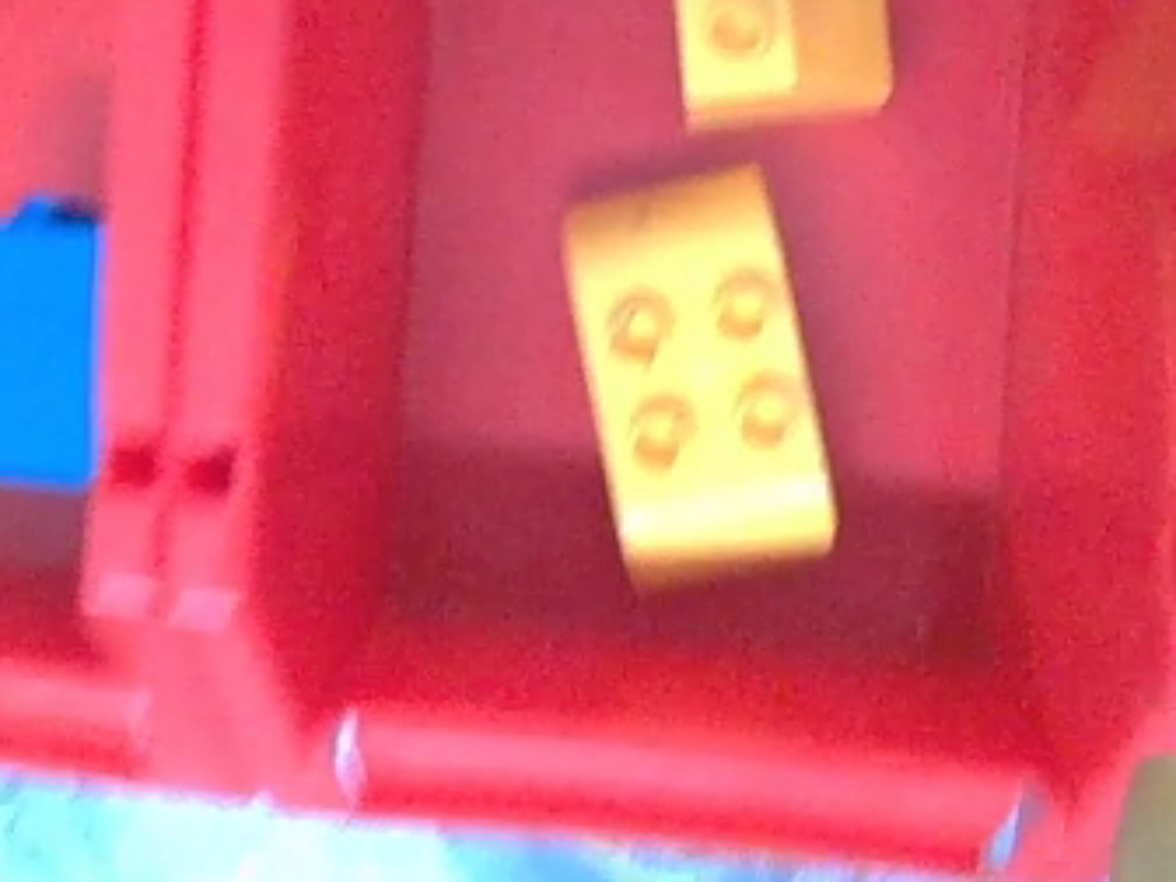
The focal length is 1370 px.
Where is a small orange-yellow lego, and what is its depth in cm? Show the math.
Location: (677, 278)
Edges: (659, 187), (736, 568)
Span in the image = sqrt((736 - 659)**2 + (568 - 187)**2) = 389 px
Actual span ~ 6.0 cm
Depth = focal length * actual span / span in the image = 1370 * 6.0 / 389 = 21.1 cm
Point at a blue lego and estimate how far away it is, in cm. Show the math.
Location: (33, 313)
Edges: (23, 484), (28, 200)
Span in the image = sqrt((28 - 23)**2 + (484 - 200)**2) = 284 px
Actual span ~ 4.3 cm
Depth = focal length * actual span / span in the image = 1370 * 4.3 / 284 = 20.7 cm
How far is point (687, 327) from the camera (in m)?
0.206
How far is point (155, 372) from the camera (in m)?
0.158
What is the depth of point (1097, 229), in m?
0.176
